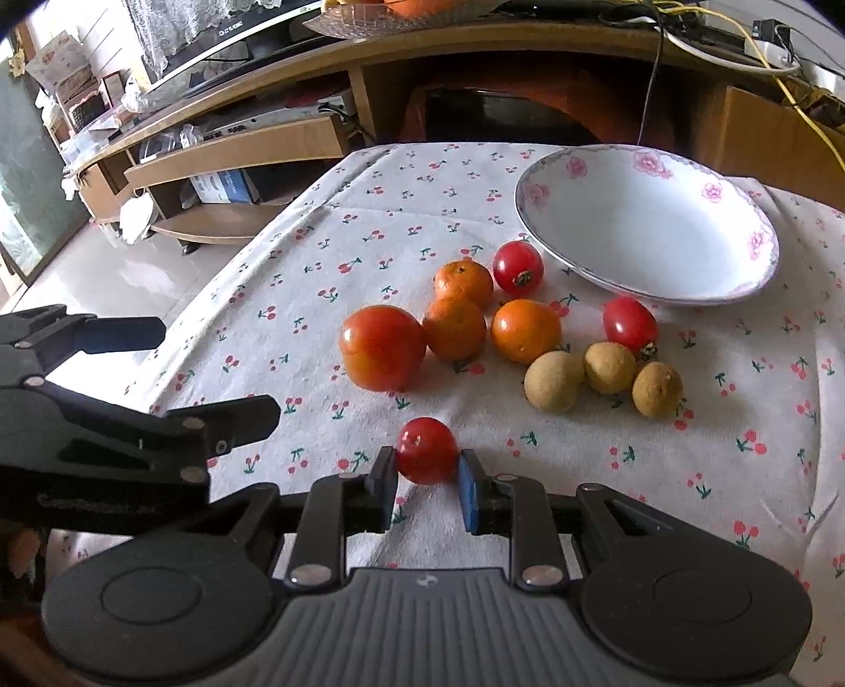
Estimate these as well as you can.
### For someone behind the camera facing the same way, is the white bowl @ (647,228) on their right-hand side?
Yes

### Cutting away the image from the bottom up, is the small red cherry tomato @ (426,451) gone before the large tomato @ (382,347)?
Yes

